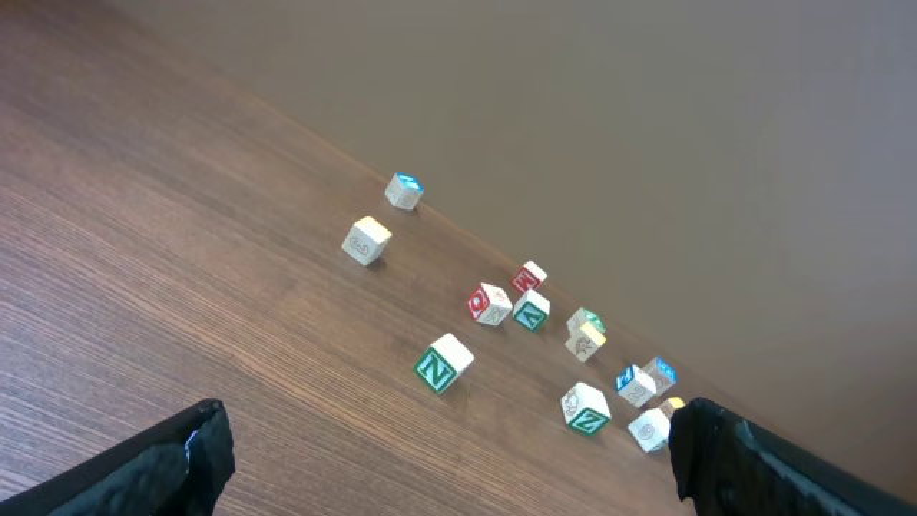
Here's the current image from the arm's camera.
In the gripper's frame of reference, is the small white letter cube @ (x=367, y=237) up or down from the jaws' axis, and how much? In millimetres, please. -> down 95
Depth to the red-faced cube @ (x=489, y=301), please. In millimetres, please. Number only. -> 457
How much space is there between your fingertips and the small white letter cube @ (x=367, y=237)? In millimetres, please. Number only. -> 340
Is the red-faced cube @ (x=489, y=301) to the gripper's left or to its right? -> right
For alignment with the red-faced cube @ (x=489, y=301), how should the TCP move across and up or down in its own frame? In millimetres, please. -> right 28 / down 166
